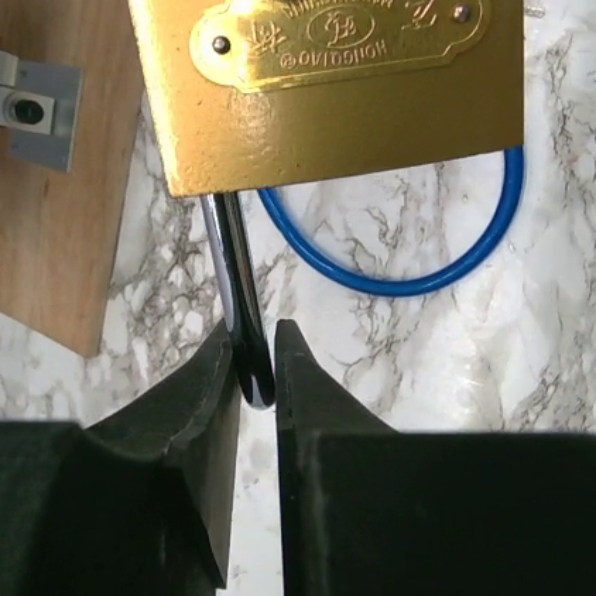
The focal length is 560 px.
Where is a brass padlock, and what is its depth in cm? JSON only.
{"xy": [386, 69], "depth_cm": 9.6}
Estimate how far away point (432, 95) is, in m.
0.101
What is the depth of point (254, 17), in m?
0.090
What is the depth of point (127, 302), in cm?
52.9
